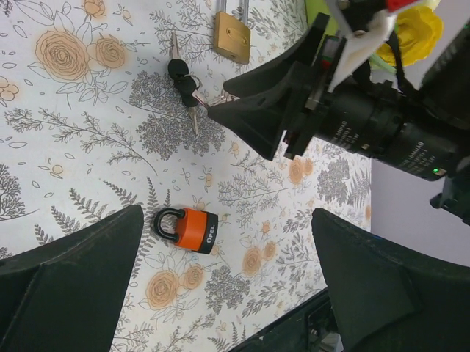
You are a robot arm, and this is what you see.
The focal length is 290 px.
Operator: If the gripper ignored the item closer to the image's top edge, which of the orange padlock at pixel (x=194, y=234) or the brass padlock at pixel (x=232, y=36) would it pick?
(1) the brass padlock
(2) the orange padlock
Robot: 2
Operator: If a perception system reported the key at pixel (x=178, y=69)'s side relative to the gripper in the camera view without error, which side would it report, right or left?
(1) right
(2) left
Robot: 2
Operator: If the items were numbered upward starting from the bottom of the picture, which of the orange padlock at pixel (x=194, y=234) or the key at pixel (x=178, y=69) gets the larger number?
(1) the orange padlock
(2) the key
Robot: 2
